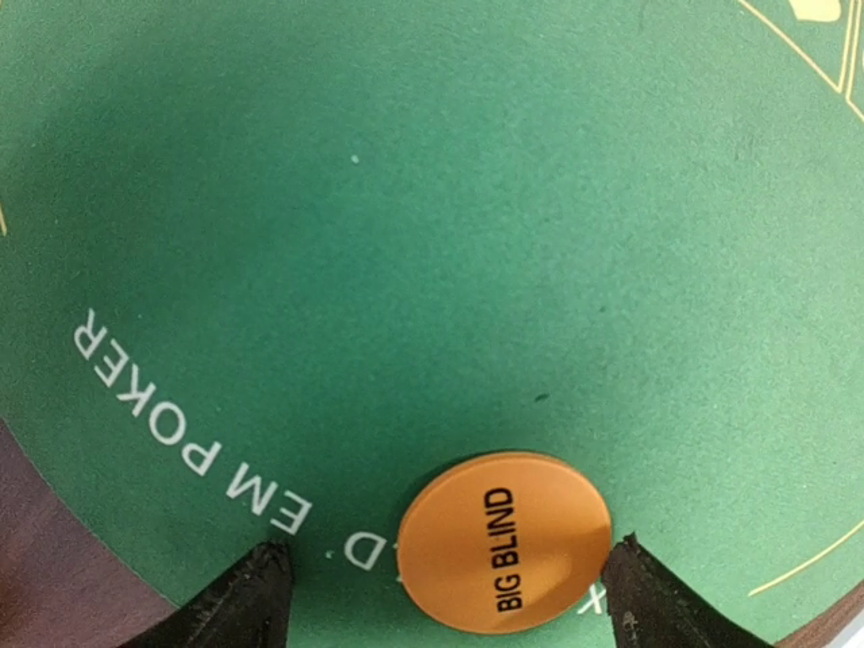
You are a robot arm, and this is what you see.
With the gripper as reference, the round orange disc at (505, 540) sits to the right.
